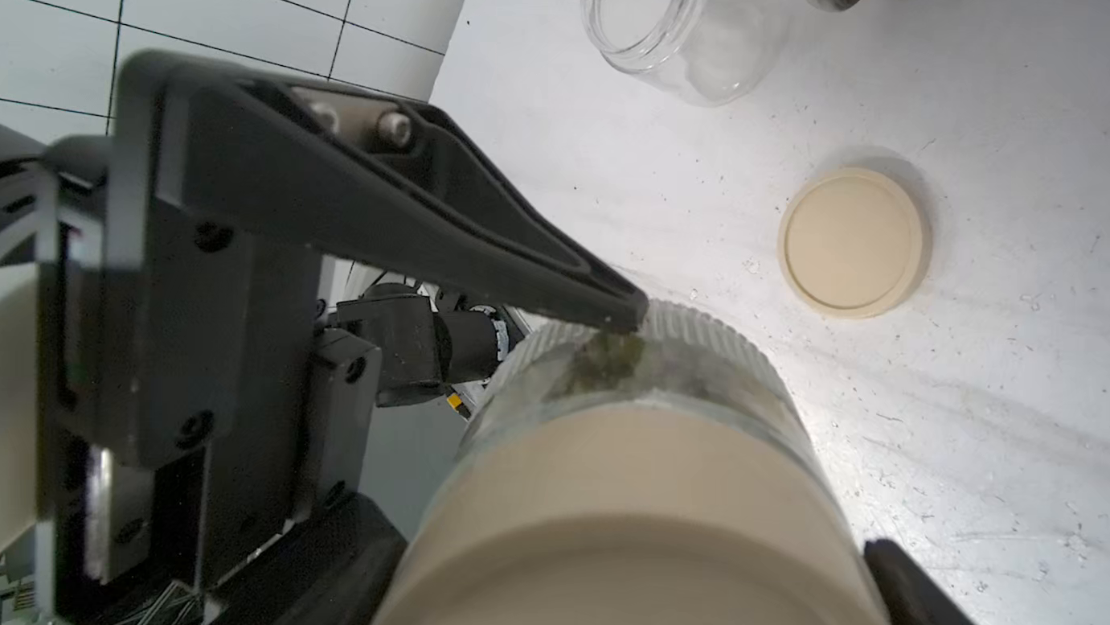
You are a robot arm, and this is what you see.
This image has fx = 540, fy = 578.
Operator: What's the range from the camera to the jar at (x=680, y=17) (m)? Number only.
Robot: 0.297
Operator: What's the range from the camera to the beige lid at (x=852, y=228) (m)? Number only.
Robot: 0.301
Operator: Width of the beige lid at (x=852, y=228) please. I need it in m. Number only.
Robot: 0.079
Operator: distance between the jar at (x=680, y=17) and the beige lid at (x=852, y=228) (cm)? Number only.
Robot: 14.5
